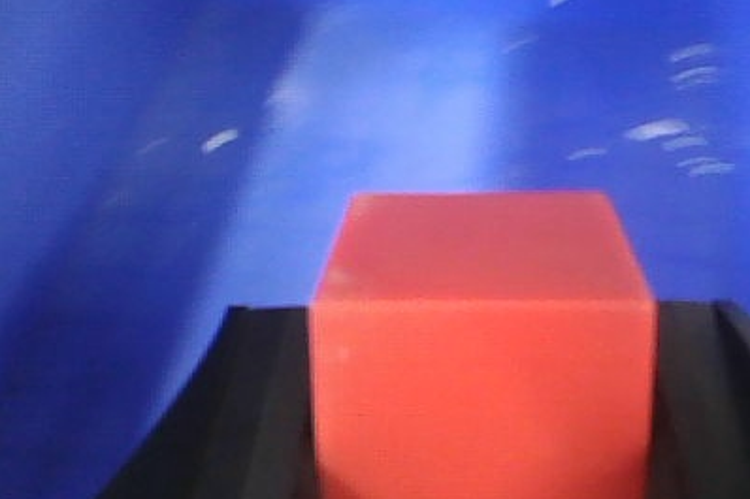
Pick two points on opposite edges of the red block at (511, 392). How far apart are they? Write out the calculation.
Physical span ≈ 3.5 cm
Opposite edges: (311, 392), (652, 392)
Span in the image = 652 - 311 = 341 px
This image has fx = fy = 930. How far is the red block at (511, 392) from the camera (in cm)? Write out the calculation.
Distance from the camera = focal length · physical span / span in the image = 930 · 3.5 / 341 = 9.5 cm
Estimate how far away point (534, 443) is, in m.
0.10
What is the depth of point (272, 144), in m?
0.49
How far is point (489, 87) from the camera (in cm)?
52.4
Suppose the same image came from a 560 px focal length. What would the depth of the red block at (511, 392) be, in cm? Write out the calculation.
Distance from the camera = focal length · physical span / span in the image = 560 · 3.5 / 341 = 5.7 cm
